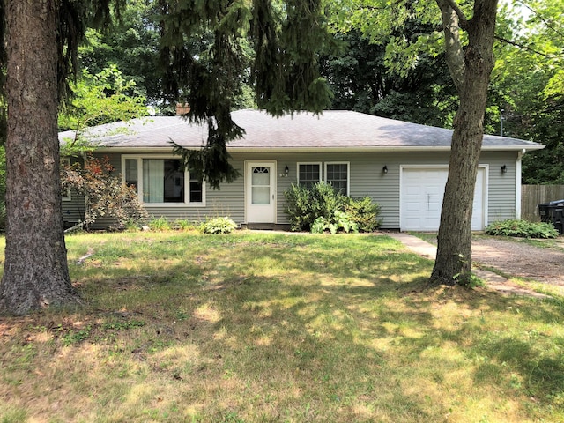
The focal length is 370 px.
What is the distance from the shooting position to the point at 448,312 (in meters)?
4.14

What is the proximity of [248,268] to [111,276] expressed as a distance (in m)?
2.14

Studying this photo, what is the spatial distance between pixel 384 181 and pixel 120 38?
18.7 m

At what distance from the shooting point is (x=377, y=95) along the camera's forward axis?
24.8 metres

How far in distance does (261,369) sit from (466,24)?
15.5 feet

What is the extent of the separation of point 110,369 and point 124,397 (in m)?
0.45

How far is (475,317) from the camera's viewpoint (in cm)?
397

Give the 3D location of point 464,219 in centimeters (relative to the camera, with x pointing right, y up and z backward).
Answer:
(230, -11, -469)

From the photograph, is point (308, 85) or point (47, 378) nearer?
point (47, 378)

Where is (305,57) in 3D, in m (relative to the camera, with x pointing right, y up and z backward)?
(0.29, 1.92, -4.66)

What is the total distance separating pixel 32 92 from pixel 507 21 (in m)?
10.4

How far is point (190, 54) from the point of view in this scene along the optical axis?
595cm

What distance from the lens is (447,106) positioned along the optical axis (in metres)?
23.7

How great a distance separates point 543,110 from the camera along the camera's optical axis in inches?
817

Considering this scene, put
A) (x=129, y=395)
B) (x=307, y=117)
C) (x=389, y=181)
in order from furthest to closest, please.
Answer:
(x=307, y=117), (x=389, y=181), (x=129, y=395)

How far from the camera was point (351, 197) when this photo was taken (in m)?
12.0

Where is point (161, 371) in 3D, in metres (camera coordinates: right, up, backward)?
(-0.93, -1.23, -2.88)

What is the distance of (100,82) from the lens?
11.3 meters

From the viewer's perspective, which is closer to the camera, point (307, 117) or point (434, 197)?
point (434, 197)

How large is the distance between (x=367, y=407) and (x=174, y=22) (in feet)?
13.0

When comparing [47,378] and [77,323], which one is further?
[77,323]

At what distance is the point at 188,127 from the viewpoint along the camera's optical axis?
13.2 meters

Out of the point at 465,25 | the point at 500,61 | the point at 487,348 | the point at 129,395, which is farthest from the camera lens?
the point at 500,61
